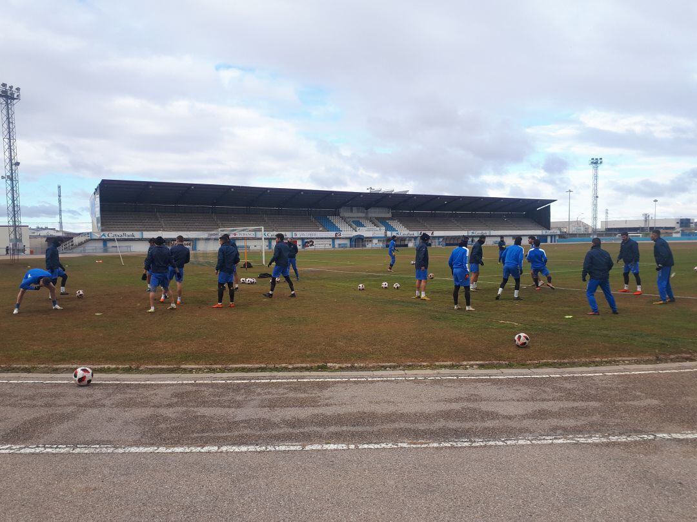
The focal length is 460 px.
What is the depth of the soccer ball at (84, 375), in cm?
641.4
